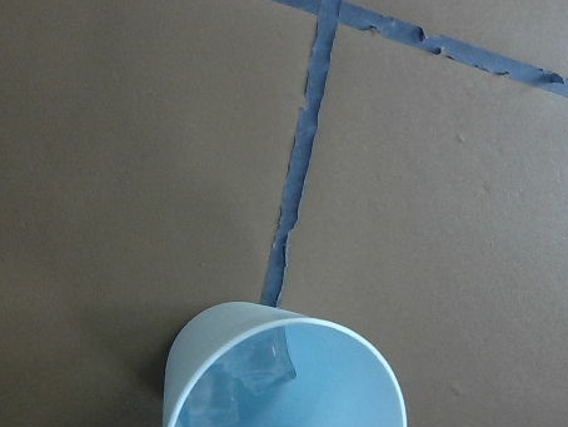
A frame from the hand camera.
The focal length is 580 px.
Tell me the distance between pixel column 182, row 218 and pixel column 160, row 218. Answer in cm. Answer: 0.9 cm
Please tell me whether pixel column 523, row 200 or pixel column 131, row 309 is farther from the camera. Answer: Pixel column 523, row 200
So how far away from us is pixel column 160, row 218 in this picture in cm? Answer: 24.0 cm
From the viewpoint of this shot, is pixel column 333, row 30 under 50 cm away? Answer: Yes
